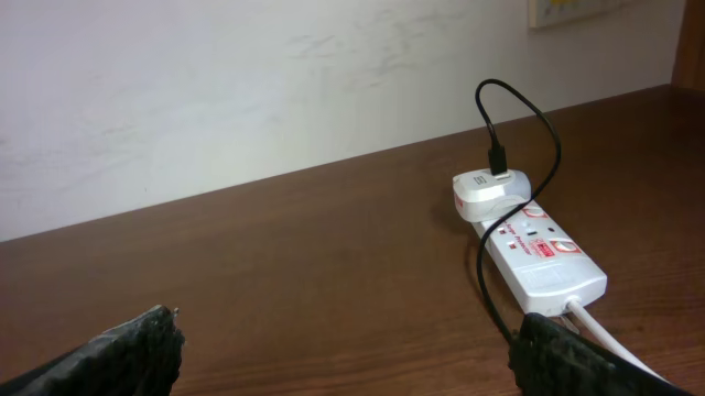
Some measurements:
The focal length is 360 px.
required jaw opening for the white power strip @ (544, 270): 9.1 centimetres
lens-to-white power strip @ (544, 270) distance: 28.2 centimetres
